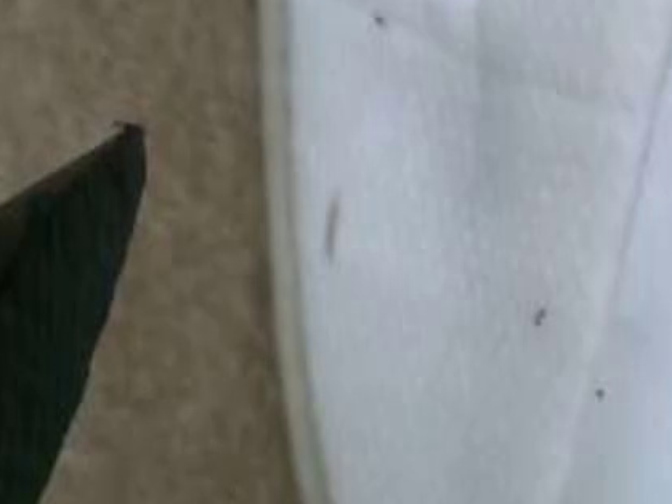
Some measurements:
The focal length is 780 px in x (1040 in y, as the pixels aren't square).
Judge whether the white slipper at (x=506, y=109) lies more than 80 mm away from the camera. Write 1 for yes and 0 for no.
1
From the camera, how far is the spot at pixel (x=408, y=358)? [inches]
Around 7.4 in.
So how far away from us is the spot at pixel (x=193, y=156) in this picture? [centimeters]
Around 19.7 cm.
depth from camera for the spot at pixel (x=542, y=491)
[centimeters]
Around 18.6 cm.
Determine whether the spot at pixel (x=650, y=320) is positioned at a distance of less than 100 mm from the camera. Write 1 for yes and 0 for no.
0
